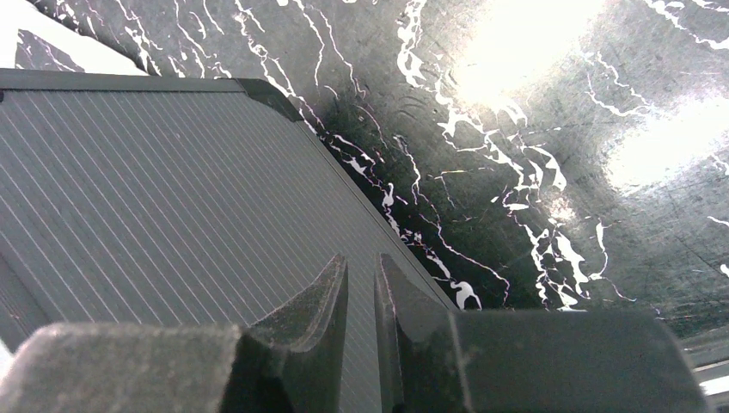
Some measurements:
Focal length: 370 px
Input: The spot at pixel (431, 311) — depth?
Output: Roughly 3.3 inches from the viewpoint.
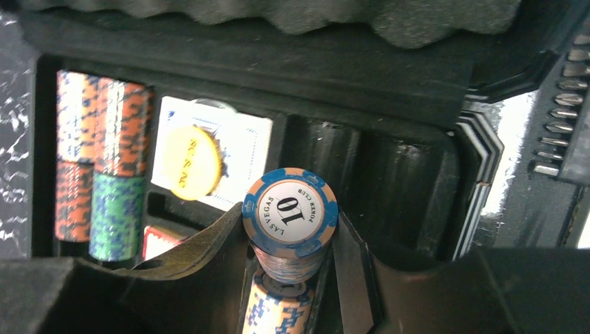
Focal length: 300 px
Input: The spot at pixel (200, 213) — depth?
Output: Roughly 9.2 inches from the viewpoint.
